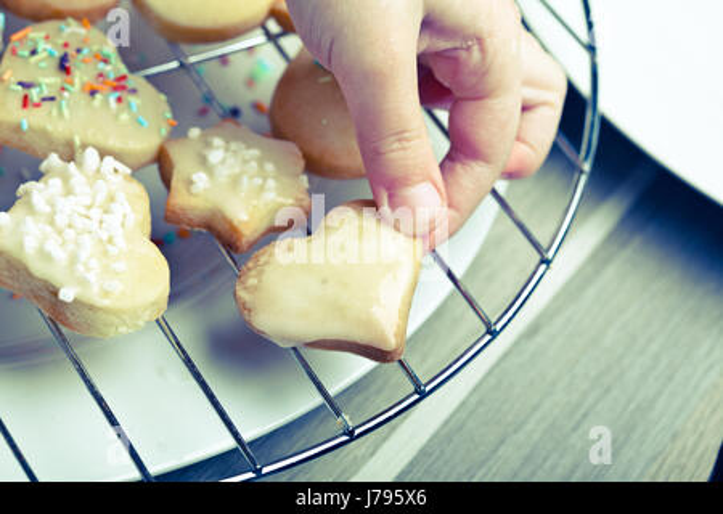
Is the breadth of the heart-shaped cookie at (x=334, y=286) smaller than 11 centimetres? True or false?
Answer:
true
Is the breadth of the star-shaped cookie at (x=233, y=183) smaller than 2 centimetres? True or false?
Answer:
false
